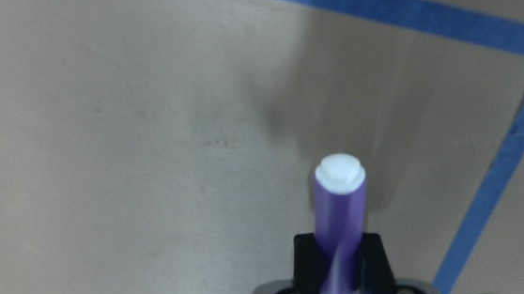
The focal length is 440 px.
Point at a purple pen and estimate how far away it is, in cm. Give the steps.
Pixel: (339, 173)
Opposite edges: (316, 240), (360, 240)
Apparent size = 360 − 316 = 44 px
Real size ≈ 1.4 cm
Distance = focal length × real size / apparent size = 440 × 1.4 / 44 = 14.0 cm
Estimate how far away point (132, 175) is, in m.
0.16
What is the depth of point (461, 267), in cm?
18.4
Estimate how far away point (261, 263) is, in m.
0.18
